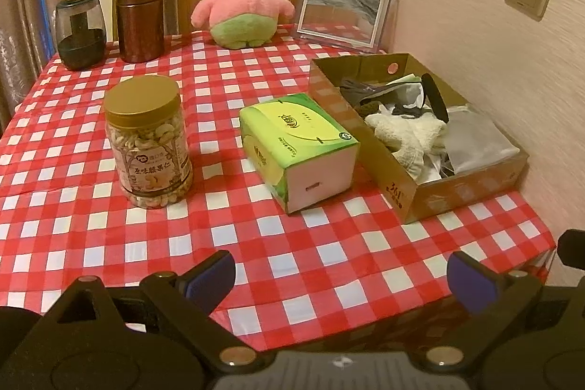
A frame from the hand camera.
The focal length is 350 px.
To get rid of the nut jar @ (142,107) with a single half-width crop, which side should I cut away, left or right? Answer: left
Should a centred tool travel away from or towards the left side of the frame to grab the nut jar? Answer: towards
